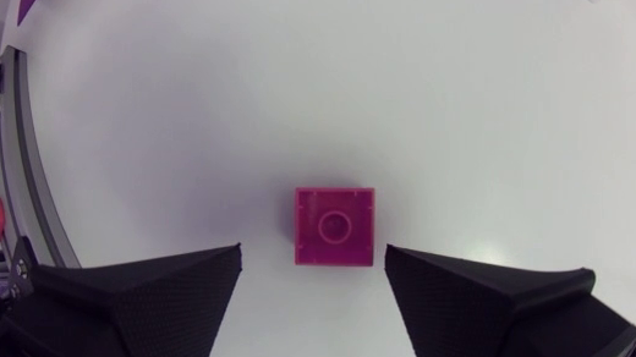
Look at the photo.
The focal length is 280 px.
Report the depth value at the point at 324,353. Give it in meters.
0.129

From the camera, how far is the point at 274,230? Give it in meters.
0.135

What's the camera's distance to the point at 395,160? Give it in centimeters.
13.1

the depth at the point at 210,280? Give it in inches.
3.1

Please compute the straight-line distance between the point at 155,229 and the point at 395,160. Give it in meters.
0.137

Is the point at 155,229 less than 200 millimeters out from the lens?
Yes.

